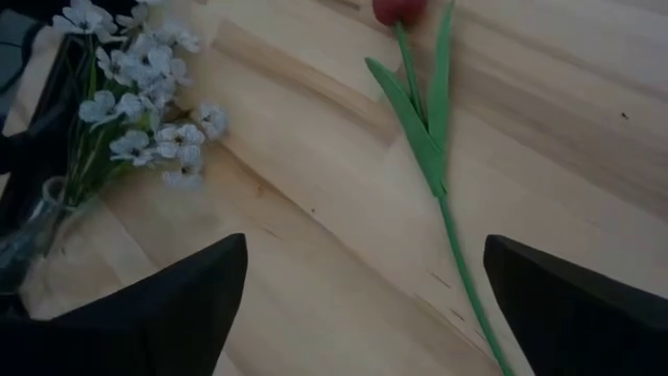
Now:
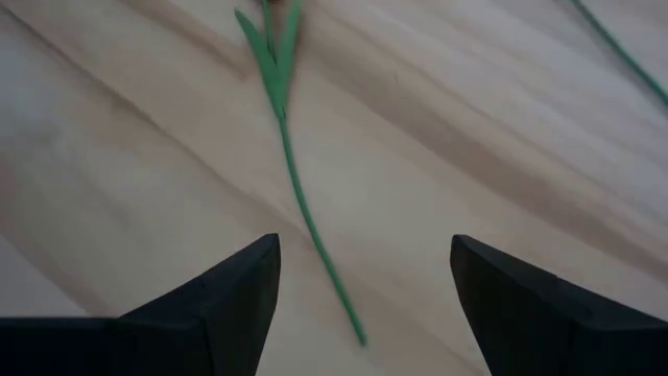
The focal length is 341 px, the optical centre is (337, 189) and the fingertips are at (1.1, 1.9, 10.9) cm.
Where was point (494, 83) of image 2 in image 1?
out of view
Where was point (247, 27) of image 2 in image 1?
[381, 76]
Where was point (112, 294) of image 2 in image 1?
out of view
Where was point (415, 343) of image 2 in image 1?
out of view
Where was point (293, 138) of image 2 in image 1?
[458, 222]
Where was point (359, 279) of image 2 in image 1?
out of view
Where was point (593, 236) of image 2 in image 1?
out of view
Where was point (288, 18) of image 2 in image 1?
[436, 49]
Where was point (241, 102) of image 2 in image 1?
[388, 176]
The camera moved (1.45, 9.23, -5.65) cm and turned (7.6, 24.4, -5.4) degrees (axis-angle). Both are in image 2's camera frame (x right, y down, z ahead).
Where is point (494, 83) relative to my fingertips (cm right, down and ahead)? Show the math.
Match in image 1: out of view, so can't triangulate
Estimated depth ≈ 27.8 cm
Right of the camera ≈ 12.9 cm
Down from the camera ≈ -8.8 cm
From the fingertips = (right, down, depth) - fingertips = (12.9, -8.8, 27.8) - (1.1, 1.9, 10.9) = (11.8, -10.7, 16.9) cm
Between the fingers? no
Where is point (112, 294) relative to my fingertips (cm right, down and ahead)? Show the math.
Match in image 1: out of view, so can't triangulate
Estimated depth ≈ 25.2 cm
Right of the camera ≈ -16.9 cm
Down from the camera ≈ 7.8 cm
From the fingertips = (right, down, depth) - fingertips = (-16.9, 7.8, 25.2) - (1.1, 1.9, 10.9) = (-18.0, 5.9, 14.3) cm
Between the fingers? no
